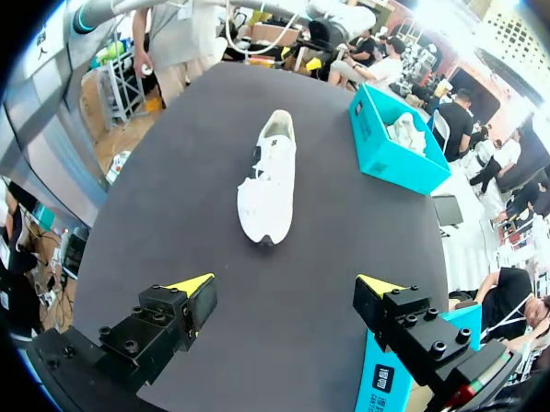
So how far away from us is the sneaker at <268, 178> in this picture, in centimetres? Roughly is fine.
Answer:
The depth is 35 centimetres.
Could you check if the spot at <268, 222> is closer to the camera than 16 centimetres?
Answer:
Nope
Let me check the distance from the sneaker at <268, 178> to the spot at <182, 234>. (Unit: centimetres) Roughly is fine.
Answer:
20 centimetres
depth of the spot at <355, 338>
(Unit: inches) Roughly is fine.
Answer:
12 inches or so.
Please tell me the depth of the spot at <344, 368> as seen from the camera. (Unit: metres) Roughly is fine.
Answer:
It's about 0.26 metres away.
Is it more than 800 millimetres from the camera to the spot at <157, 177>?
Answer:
Nope
